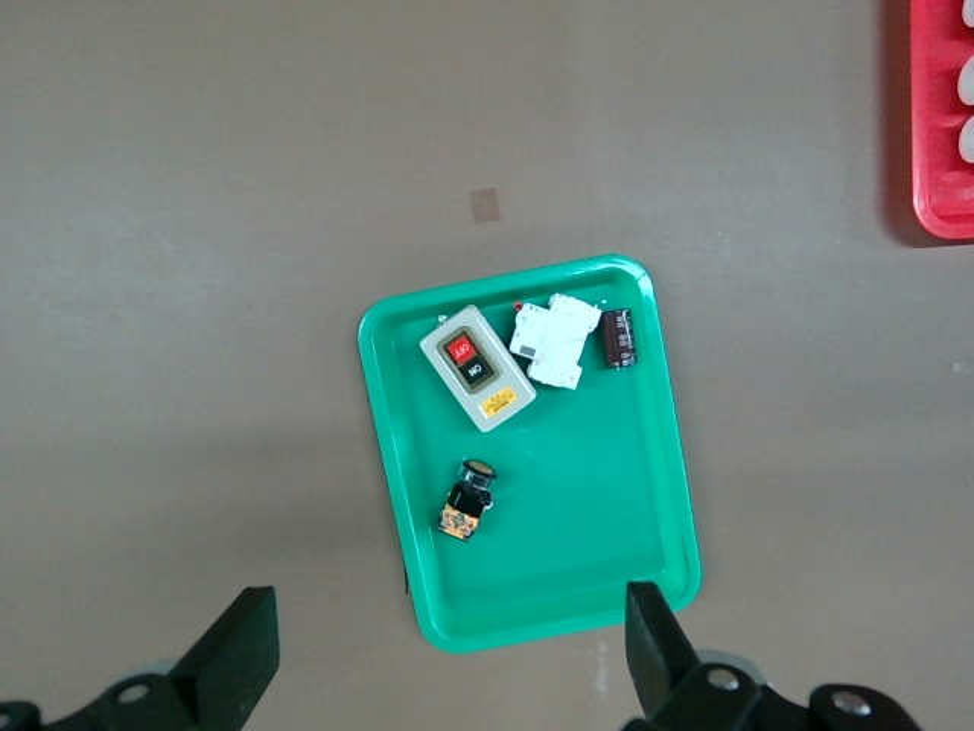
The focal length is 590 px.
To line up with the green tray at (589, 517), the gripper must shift right.
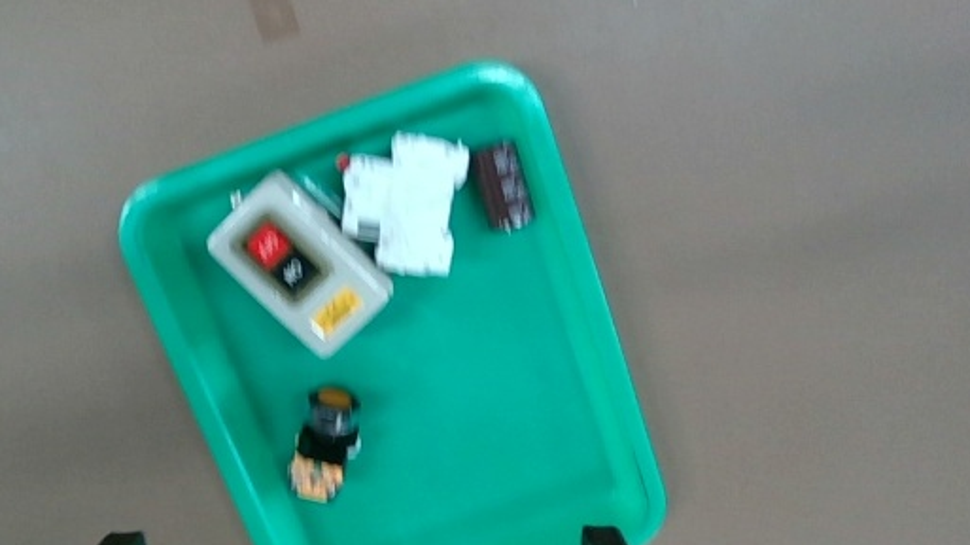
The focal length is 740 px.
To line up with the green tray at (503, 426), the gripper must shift right.
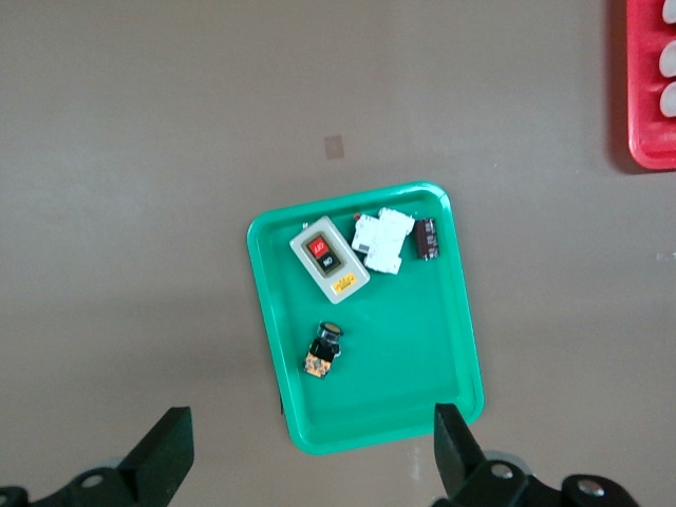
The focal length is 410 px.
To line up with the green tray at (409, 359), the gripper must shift right.
